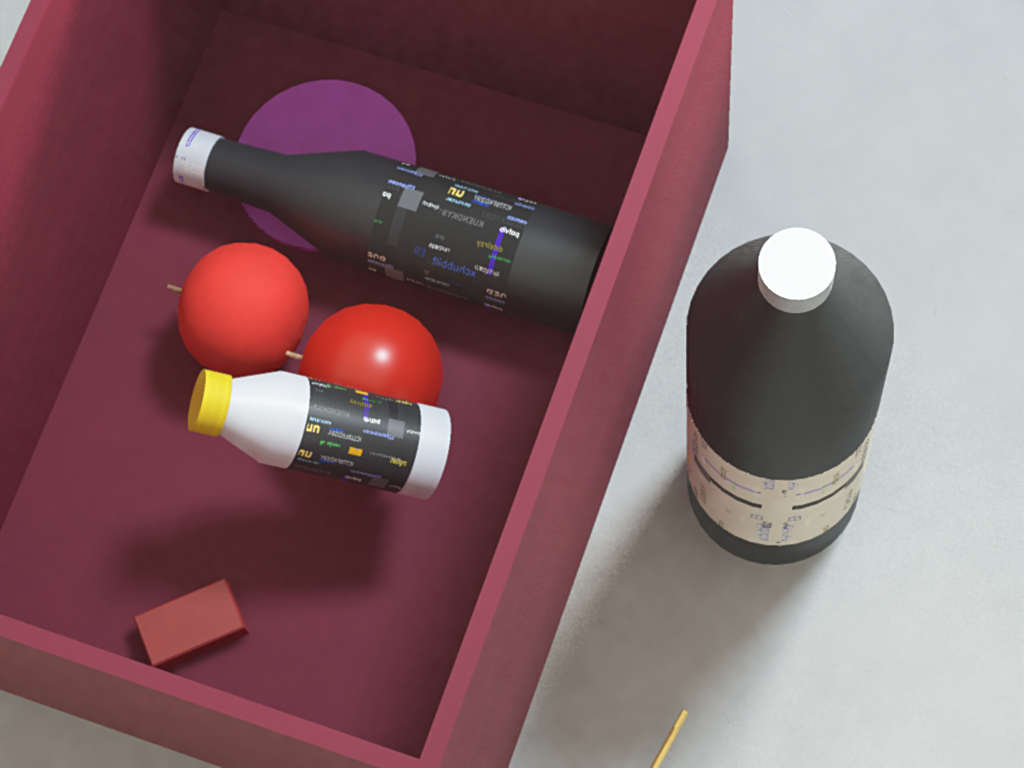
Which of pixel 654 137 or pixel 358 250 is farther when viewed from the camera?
pixel 358 250

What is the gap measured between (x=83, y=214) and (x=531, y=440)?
257 millimetres

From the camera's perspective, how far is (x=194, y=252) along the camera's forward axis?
1330mm

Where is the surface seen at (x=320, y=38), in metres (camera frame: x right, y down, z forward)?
(-0.105, -0.190, 1.364)

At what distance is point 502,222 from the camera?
1.255 m

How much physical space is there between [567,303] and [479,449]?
9.4 cm

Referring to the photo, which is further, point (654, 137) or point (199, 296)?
point (199, 296)

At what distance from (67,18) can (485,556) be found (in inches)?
13.40

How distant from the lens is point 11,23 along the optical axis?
4.543 ft

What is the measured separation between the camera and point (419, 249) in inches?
49.62

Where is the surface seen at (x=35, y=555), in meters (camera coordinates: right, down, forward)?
(-0.247, 0.089, 1.283)

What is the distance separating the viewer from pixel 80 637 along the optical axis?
126.7 cm

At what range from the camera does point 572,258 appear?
1.246 meters

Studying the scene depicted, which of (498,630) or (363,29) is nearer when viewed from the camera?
(498,630)

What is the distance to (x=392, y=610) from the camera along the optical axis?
1261mm

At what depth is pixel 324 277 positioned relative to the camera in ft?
4.332

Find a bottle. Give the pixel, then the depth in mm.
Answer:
[326,429], 1175 mm

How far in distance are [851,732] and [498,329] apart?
27.8 cm
